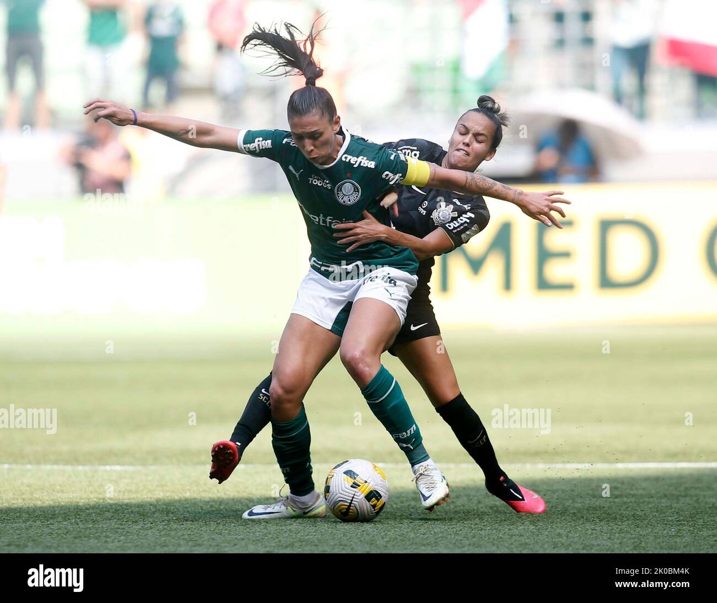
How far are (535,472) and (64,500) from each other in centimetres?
288

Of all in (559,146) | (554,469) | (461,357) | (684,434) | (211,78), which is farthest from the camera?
(211,78)

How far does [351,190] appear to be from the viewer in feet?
18.5

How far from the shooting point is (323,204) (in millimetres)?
5676

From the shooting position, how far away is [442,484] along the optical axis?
5590mm

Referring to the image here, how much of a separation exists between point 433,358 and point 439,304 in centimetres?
938

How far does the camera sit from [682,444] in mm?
8297

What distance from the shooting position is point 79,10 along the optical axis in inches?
830

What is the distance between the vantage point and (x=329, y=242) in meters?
5.78

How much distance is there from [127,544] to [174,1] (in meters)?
17.0

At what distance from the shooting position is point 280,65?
582cm

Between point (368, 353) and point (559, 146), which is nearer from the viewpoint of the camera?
point (368, 353)

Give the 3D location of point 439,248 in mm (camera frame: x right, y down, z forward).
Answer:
(413, -267, 5930)

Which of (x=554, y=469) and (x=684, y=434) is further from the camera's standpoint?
(x=684, y=434)

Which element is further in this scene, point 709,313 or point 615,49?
point 615,49

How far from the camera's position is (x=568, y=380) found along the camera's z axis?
1167cm

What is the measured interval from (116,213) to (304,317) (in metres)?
10.6

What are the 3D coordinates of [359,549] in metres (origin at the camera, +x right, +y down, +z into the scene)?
(0.00, 1.01, 4.75)

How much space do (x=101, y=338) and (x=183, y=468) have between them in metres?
8.61

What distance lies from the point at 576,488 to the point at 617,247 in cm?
889

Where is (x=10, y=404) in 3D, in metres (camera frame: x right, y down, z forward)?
(-3.07, 0.91, 10.30)

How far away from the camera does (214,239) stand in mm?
15781
